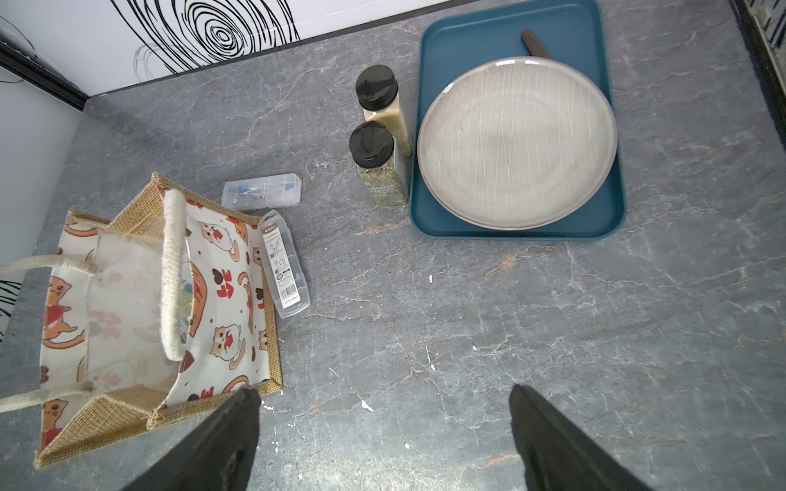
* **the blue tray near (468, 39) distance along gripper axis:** 40 cm
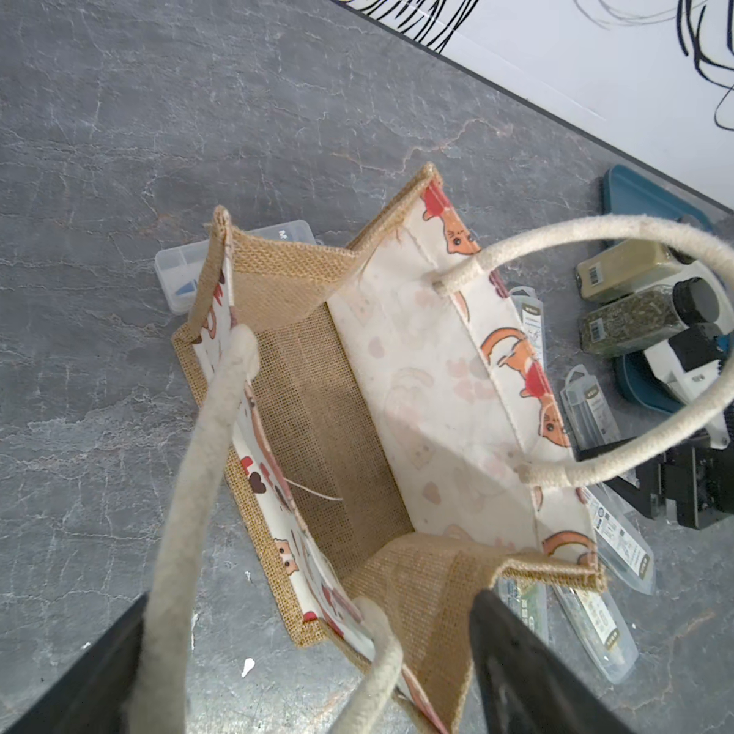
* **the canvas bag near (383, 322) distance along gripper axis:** 21 cm
